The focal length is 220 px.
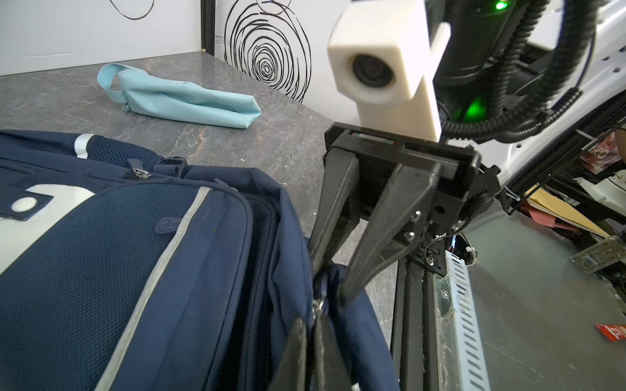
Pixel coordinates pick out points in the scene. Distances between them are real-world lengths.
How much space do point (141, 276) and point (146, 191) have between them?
2.92 inches

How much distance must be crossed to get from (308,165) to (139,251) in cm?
33.7

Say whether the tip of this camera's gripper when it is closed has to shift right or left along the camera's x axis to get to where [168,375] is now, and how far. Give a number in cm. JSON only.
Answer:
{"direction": "left", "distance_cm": 7.5}

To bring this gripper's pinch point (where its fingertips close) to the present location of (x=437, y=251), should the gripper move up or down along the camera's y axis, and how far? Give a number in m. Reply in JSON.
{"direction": "down", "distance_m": 0.036}

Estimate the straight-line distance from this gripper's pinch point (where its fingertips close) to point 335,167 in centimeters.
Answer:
8.7

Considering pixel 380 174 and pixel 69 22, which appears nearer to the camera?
pixel 380 174

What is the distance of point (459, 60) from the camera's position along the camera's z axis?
142 millimetres

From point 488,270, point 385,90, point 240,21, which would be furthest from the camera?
point 240,21

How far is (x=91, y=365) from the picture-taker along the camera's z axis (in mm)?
126

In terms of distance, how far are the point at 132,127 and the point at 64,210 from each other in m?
0.248

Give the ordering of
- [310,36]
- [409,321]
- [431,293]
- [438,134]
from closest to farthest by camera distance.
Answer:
[438,134] < [409,321] < [431,293] < [310,36]

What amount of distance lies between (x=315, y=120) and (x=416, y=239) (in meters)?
0.515

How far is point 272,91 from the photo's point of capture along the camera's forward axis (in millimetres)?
652

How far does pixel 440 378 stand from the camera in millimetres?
257

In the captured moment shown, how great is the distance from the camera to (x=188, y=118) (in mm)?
419

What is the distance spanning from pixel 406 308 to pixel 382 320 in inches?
1.88

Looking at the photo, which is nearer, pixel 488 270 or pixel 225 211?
pixel 225 211

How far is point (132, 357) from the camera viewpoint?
123 millimetres

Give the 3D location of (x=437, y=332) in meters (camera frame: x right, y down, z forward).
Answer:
(0.171, 0.168, 0.296)

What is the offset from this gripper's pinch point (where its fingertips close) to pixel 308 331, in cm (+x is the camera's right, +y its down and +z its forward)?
(0.0, -0.2, -0.8)

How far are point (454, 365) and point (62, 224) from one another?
425mm

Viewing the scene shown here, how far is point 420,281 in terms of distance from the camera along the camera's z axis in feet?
1.144

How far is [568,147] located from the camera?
525mm

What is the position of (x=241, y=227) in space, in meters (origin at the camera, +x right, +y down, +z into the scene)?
(-0.054, 0.021, 0.169)

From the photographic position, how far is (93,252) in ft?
0.536

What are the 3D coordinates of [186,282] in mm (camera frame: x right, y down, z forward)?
(-84, 53, 147)

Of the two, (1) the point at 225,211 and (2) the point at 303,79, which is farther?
(2) the point at 303,79
